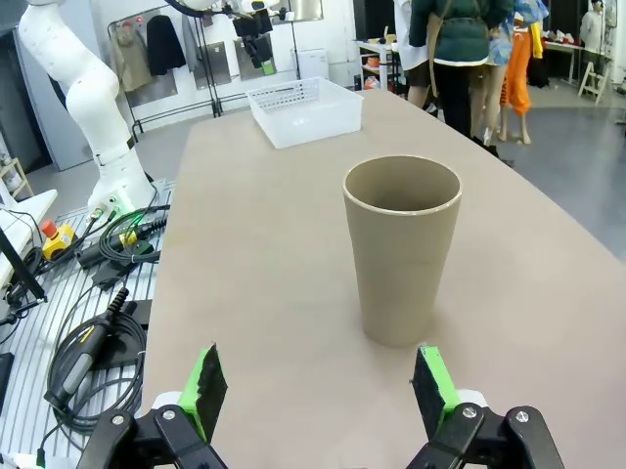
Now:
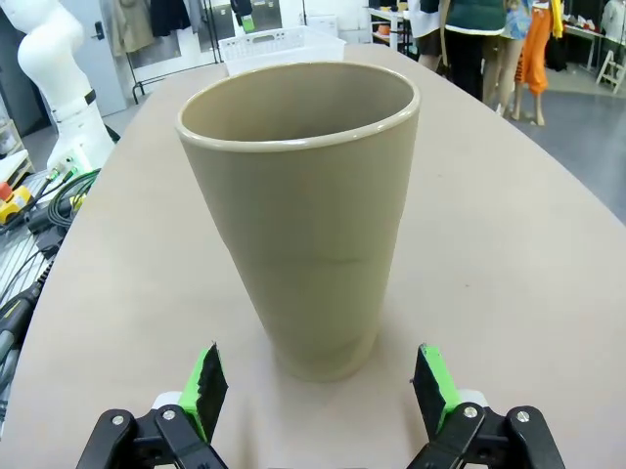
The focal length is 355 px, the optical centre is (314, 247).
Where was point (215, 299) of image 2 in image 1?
[313, 304]
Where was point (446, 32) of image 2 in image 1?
[435, 66]
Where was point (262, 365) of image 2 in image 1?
[358, 342]
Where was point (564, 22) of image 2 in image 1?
[544, 40]
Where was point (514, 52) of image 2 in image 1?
[498, 78]
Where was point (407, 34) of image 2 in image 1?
[396, 66]
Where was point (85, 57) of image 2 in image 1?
hidden
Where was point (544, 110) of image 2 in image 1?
[529, 129]
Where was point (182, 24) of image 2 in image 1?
[178, 63]
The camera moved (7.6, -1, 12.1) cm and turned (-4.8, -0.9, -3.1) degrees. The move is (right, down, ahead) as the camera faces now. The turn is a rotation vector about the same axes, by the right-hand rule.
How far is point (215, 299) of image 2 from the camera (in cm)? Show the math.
Same point in image 1: (313, 304)
Lens distortion: small
With the camera's turn undone = (313, 304) rotated by (4.8, 0.9, 3.1) degrees = (316, 274)
Disparity in x = 316 - 215 = 101 px
Pixels from centre = 316 - 314 = 2 px
Depth = (focal length * move right - pixels from centre * move ahead) / disparity = (355 * 7.6 - 2 * 12.1) / 101 = (2698 - 24.2) / 101 = 2673.8 / 101 = 26.5 cm
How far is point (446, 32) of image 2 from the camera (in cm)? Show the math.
Same point in image 1: (435, 66)
Lens distortion: too large to triangulate
Depth ~ 148.9 cm
